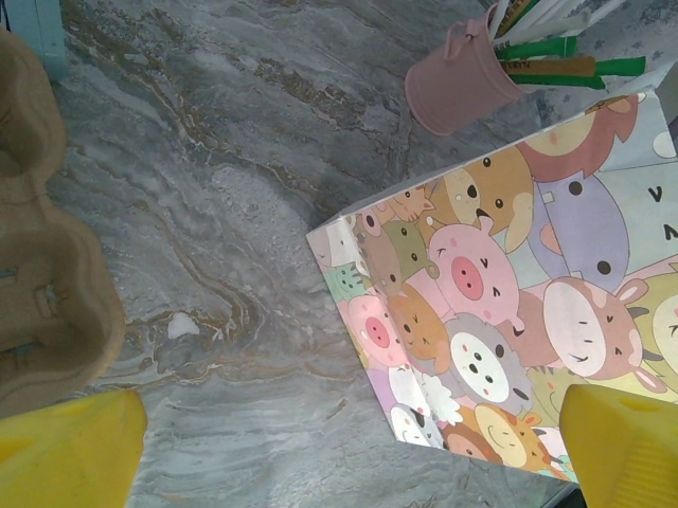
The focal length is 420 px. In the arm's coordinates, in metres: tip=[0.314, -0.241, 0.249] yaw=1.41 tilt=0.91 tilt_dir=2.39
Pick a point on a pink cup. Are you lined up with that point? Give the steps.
Pink cup: at (460, 84)
Spot straight below the gripper: (148, 381)
Error right in the picture ~ 0.249 m
Error up in the picture ~ 0.292 m
Picture right, in the arm's axes = (cos(yaw), sin(yaw)) = (cos(1.41), sin(1.41)) = (0.160, 0.987)
Picture up, in the arm's axes = (-sin(yaw), cos(yaw)) = (-0.987, 0.160)
Move = error right * picture right + error up * picture up = 0.249 * (0.160, 0.987) + 0.292 * (-0.987, 0.160) = (-0.248, 0.292) m
Target = tip + move = (0.314, -0.241) + (-0.248, 0.292) = (0.066, 0.051) m
Length of the move = sqrt((-0.248)**2 + 0.292**2) = 0.383 m
Lined up (within 0.02 m)? 0.383 >= 0.02, so no
